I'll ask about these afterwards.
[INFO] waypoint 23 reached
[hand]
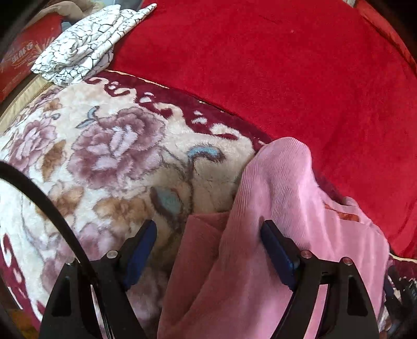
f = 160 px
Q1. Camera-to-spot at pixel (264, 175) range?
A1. ~12.6 cm

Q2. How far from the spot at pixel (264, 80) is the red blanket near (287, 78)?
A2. ~4.6 cm

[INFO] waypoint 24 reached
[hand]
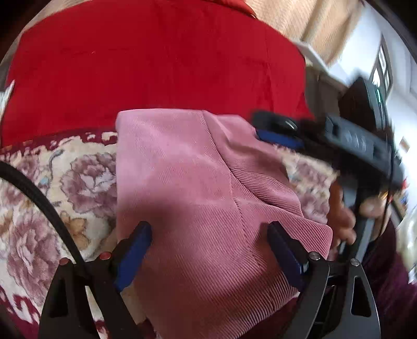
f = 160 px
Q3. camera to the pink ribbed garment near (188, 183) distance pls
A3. ~13.8 cm

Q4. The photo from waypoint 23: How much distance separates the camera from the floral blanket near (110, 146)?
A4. ~16.8 cm

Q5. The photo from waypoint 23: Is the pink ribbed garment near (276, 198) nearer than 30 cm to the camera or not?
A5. yes

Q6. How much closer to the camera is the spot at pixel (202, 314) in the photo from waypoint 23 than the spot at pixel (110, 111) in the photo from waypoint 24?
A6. 27.6 cm

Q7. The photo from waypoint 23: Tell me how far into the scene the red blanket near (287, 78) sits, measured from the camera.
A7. ~22.7 cm

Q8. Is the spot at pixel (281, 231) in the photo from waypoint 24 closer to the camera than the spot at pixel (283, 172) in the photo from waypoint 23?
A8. yes

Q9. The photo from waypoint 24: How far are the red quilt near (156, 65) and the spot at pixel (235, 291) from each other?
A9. ~51.9 cm

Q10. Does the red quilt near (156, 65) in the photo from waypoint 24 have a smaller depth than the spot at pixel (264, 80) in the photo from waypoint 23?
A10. no

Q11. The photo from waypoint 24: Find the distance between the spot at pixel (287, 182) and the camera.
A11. ~14.8 cm

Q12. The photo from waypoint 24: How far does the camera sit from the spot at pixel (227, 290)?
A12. ~8.2 cm

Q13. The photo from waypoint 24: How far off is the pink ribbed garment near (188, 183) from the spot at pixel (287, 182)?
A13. ~9.9 cm

